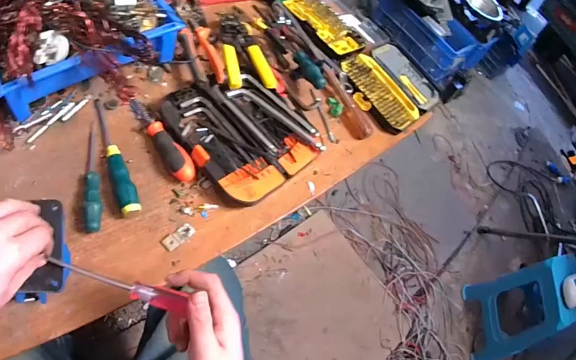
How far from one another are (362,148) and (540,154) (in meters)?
2.31

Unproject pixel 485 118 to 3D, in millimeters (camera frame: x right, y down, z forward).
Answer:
(1368, -377, 2244)

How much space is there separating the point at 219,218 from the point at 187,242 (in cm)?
5.9

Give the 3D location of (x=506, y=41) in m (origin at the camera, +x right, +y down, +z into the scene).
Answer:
(1.636, -0.924, 2.201)

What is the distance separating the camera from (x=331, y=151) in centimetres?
63.4

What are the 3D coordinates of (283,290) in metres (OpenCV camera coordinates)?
(-0.006, 0.367, 1.195)

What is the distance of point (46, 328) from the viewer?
0.36 meters

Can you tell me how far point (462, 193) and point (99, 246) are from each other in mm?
1780

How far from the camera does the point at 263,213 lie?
539mm

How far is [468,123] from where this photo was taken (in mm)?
2138

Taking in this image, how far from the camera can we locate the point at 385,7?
200.4 cm

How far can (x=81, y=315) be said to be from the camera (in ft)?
1.24

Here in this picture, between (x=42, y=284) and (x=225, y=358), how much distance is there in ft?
0.66

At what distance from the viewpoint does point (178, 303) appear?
33.8 cm

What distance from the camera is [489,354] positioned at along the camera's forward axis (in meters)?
1.26

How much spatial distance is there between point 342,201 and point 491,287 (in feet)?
2.44

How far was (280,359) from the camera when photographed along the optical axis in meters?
1.10

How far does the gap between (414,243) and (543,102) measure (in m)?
2.37
